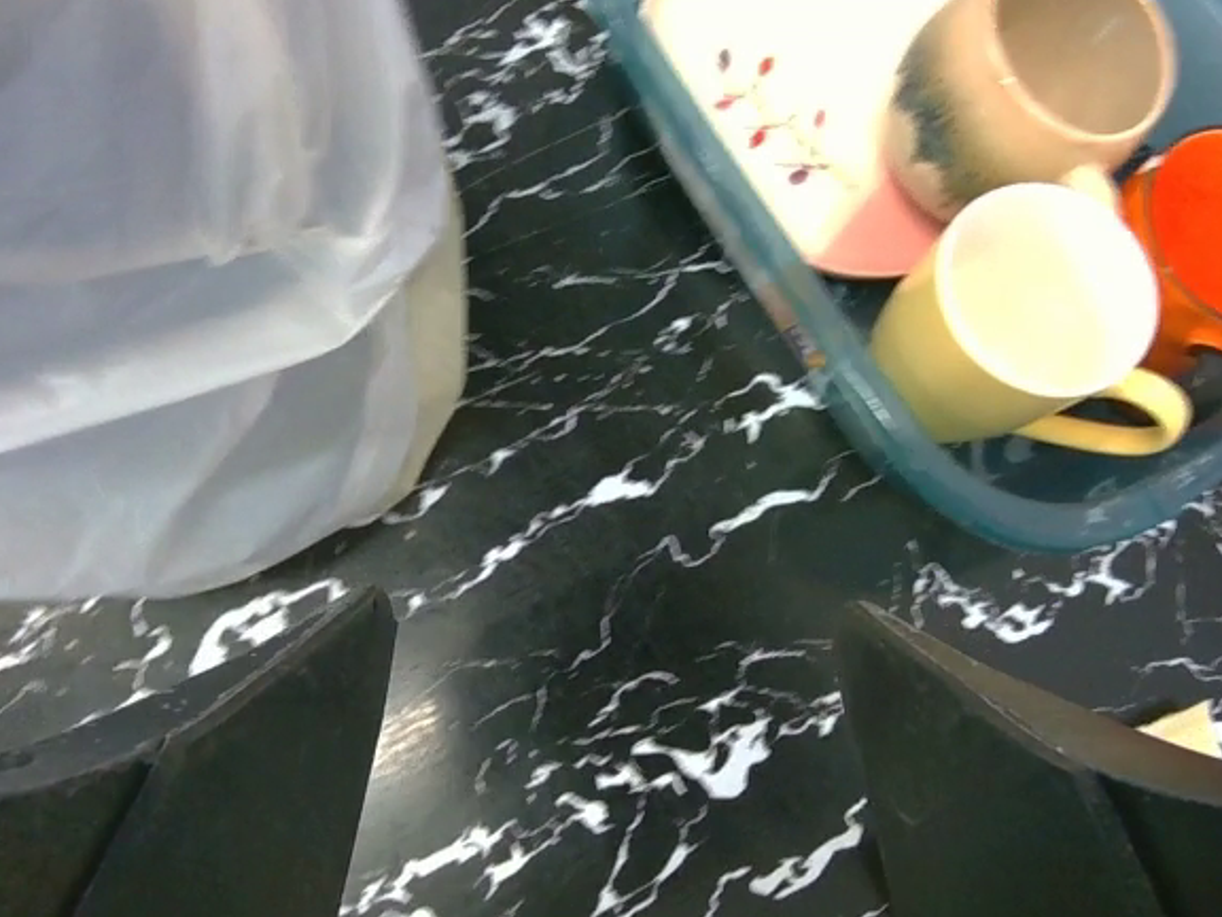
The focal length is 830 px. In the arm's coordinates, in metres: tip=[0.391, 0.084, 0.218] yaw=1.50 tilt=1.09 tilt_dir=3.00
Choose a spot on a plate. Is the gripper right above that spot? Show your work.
Plate: at (786, 73)
Going straight down, the gripper lands at: (537, 661)
Error right in the picture ≈ 0.114 m
Error up in the picture ≈ 0.279 m
Picture right, in the arm's axes = (cos(yaw), sin(yaw)) = (cos(1.50), sin(1.50)) = (0.071, 0.997)
Picture up, in the arm's axes = (-sin(yaw), cos(yaw)) = (-0.997, 0.071)
Move = error right * picture right + error up * picture up = 0.114 * (0.071, 0.997) + 0.279 * (-0.997, 0.071) = (-0.270, 0.133) m
Goal = tip + move = (0.391, 0.084) + (-0.270, 0.133) = (0.121, 0.217) m
Length of the move = sqrt((-0.270)^2 + 0.133^2) = 0.301 m
Lined up (within 0.02 m)? 0.301 >= 0.02, so no
